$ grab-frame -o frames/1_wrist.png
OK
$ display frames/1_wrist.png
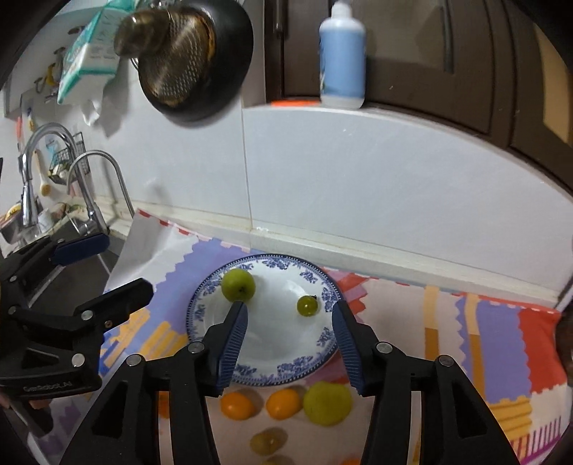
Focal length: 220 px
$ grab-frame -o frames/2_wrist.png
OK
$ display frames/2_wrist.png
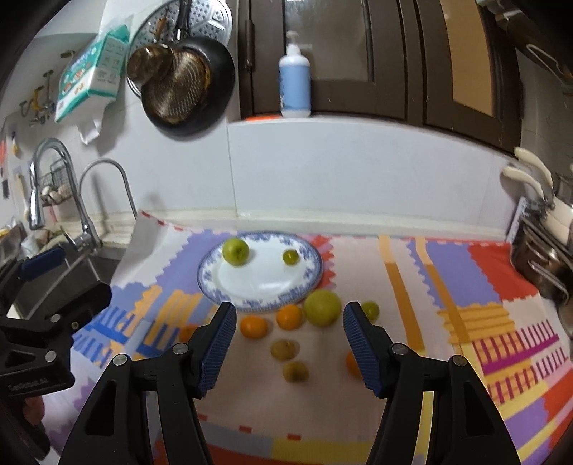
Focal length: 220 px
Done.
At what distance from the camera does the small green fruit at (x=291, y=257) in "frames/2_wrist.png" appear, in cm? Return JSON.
{"estimate_cm": 38.4}

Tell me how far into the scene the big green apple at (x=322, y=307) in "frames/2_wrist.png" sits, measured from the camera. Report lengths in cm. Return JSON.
{"estimate_cm": 26.1}

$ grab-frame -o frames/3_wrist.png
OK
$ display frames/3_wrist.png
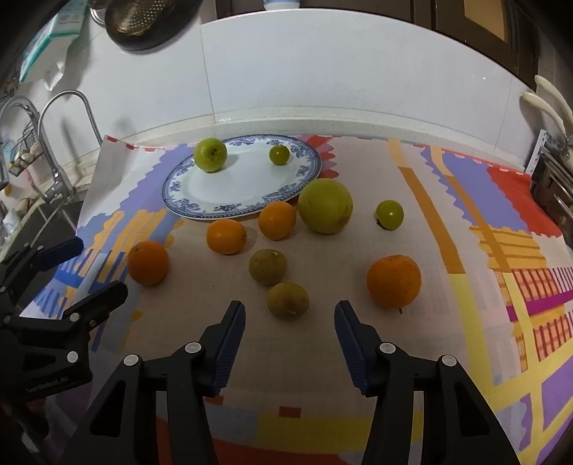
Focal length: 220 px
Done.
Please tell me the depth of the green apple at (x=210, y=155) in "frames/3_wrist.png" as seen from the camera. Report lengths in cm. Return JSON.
{"estimate_cm": 26.9}

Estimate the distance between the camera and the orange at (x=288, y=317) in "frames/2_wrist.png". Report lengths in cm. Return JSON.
{"estimate_cm": 26.7}

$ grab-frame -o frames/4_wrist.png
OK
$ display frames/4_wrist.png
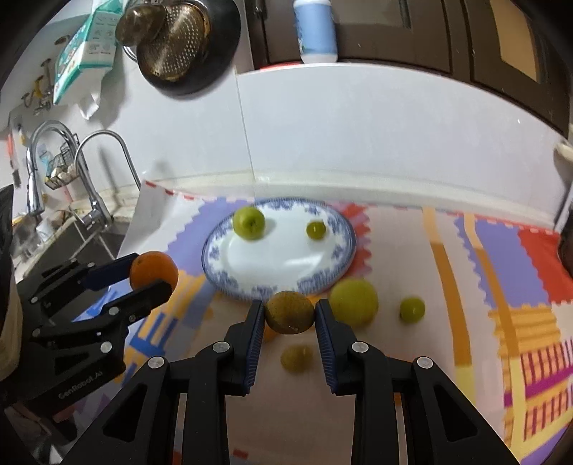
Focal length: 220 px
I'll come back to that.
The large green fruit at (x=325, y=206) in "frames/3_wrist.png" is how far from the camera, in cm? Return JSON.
{"estimate_cm": 17.6}

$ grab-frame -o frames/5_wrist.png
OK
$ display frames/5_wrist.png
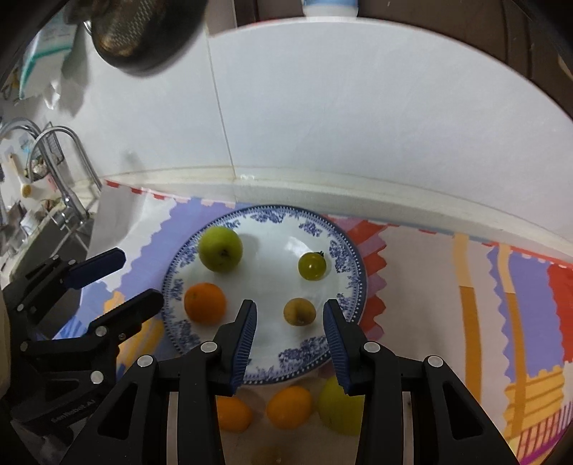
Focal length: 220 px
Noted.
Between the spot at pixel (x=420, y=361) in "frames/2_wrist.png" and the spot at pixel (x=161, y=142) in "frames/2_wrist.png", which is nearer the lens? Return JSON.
{"estimate": "spot at pixel (x=420, y=361) in \"frames/2_wrist.png\""}

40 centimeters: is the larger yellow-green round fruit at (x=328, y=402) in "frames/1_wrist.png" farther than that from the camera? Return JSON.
{"estimate": false}

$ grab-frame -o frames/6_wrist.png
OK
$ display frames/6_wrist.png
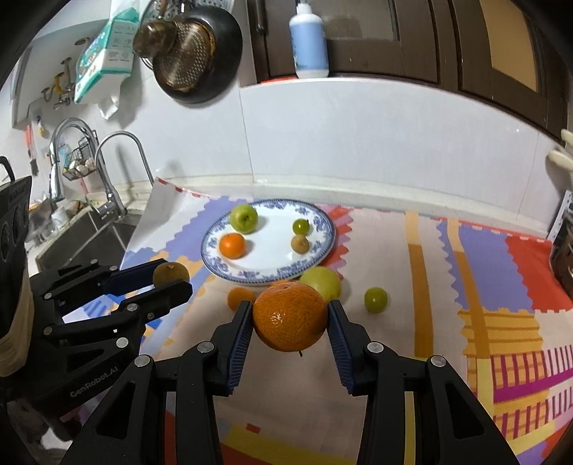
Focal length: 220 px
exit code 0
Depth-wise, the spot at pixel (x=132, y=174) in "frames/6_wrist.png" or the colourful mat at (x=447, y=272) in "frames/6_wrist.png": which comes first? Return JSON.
{"estimate": "colourful mat at (x=447, y=272) in \"frames/6_wrist.png\""}

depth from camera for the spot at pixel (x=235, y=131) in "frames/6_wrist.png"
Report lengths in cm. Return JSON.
{"estimate_cm": 39.0}

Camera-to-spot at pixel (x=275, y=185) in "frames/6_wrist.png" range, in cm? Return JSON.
{"estimate_cm": 43.2}

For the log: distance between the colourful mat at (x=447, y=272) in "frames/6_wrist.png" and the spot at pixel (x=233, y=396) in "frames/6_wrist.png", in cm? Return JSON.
{"estimate_cm": 32.1}

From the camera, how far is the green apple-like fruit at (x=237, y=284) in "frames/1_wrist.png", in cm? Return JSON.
{"estimate_cm": 28.6}

